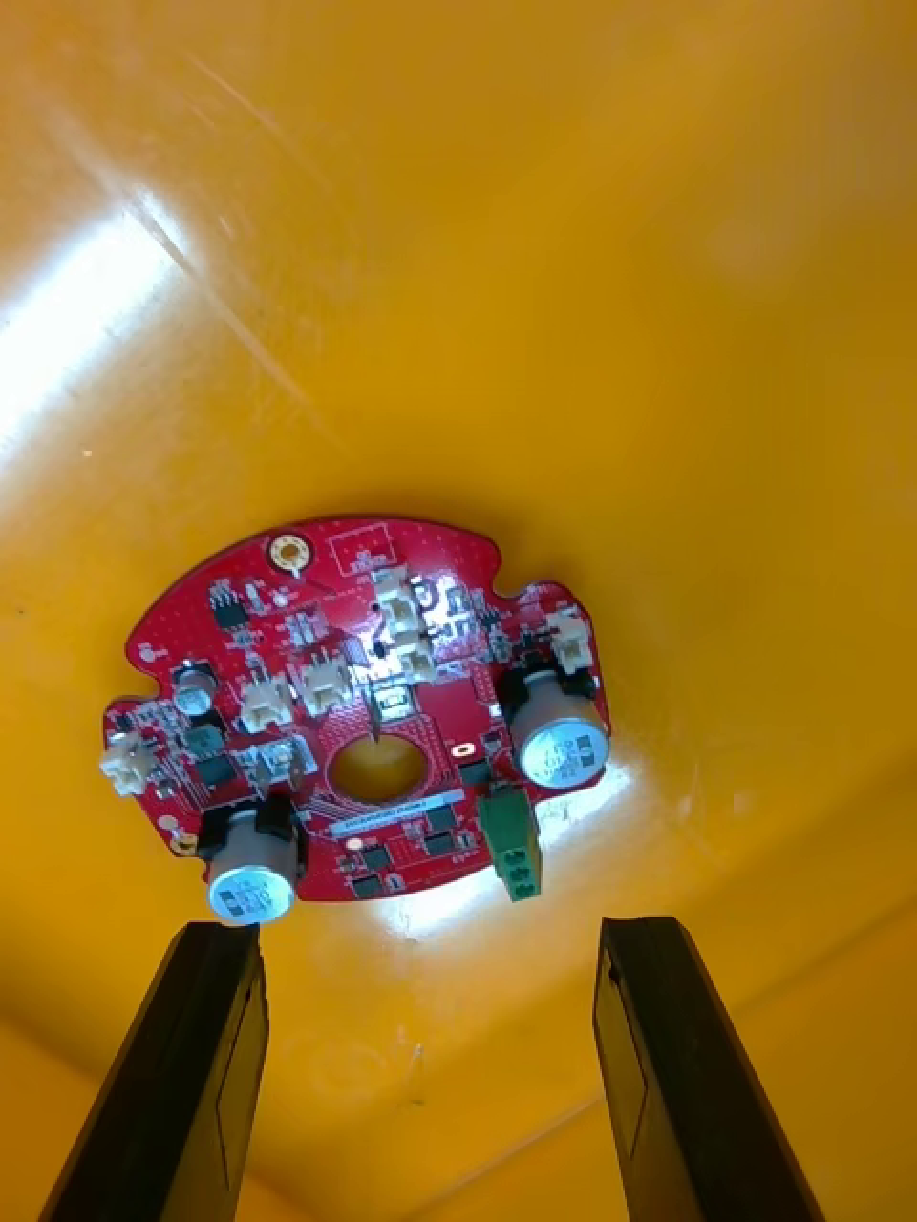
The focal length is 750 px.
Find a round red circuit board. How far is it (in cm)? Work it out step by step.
Pixel: (363, 734)
Opposite edges: (103, 733), (604, 695)
Size in pixels = √((604 - 103)² + (733 - 695)²) = 502 px
Real size ≈ 9.3 cm
Distance from the camera = focal length × real size / size in pixels = 750 × 9.3 / 502 = 13.9 cm
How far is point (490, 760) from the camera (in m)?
0.14
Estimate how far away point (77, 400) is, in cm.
12.6
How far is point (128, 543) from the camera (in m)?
0.14
